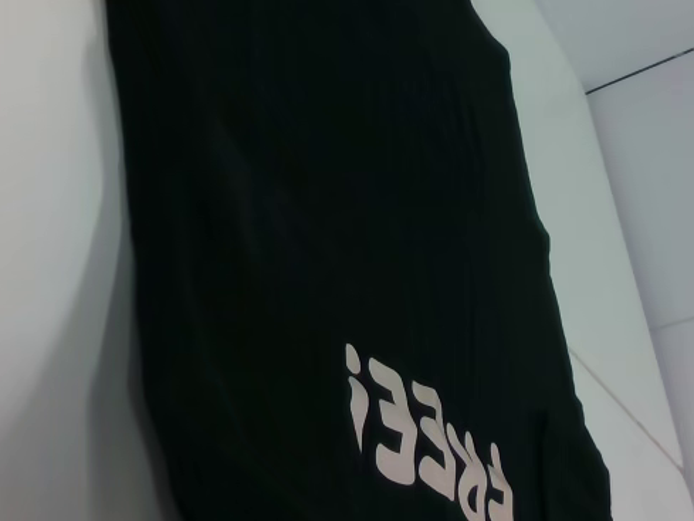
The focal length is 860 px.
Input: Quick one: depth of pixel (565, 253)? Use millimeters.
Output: Maybe 812 millimeters.
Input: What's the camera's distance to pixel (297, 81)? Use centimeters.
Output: 40.3 centimeters.
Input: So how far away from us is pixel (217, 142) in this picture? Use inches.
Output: That's 12.0 inches.
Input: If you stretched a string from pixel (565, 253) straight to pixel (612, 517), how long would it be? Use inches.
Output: Straight line: 9.8 inches.
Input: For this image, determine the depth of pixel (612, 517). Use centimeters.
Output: It's about 65.6 centimeters away.
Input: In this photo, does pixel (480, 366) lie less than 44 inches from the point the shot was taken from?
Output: yes
